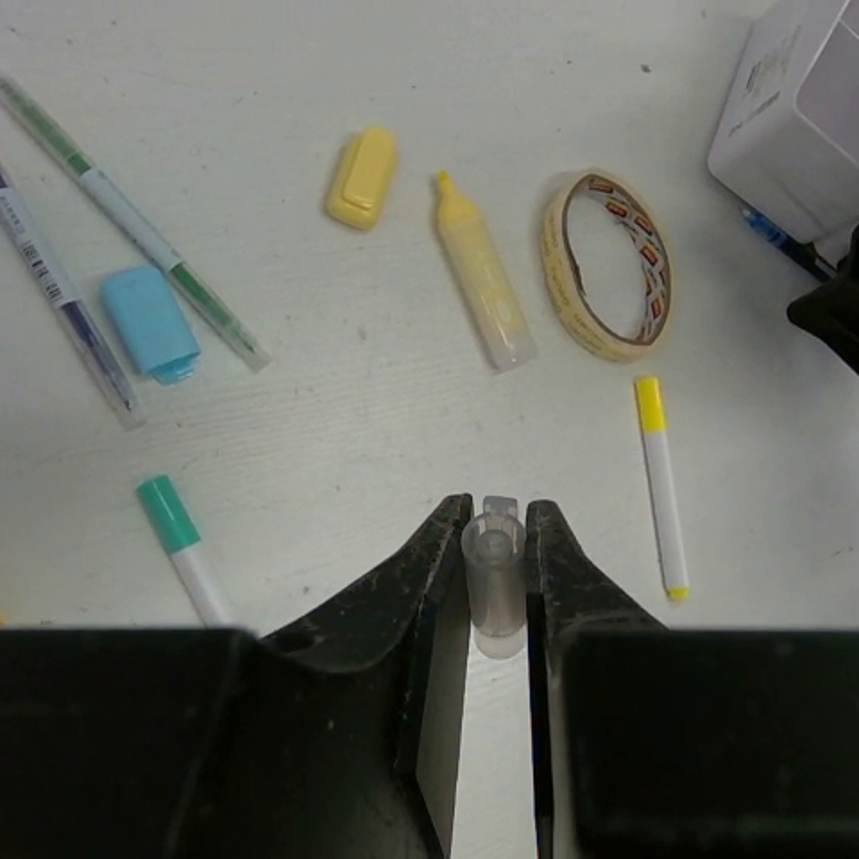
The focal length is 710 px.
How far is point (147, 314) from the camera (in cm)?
27.4
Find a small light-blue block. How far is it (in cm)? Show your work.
Pixel: (144, 312)
Opposite edges: (124, 271), (178, 380)
Size in the image = √((178 - 124)² + (380 - 271)²) = 122 px
Real size ≈ 4.6 cm
Depth = focal length × real size / size in the image = 710 × 4.6 / 122 = 26.8 cm
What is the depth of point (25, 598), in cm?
25.8
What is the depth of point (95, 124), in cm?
28.8
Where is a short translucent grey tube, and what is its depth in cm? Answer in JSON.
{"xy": [494, 535], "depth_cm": 12.7}
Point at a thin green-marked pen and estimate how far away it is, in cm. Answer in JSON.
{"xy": [13, 97], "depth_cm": 27.4}
